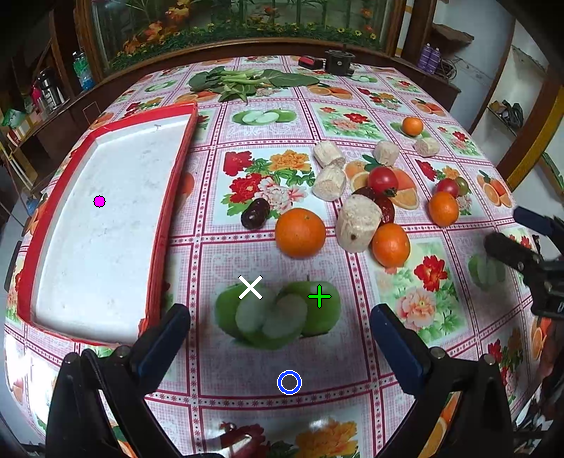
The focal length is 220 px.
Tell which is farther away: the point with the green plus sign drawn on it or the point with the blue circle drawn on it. the point with the green plus sign drawn on it
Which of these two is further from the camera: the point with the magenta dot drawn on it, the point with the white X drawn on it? the point with the magenta dot drawn on it
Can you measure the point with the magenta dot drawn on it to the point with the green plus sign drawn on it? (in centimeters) 25.3 cm
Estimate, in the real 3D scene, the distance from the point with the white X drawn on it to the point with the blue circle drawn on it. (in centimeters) 7.1 cm
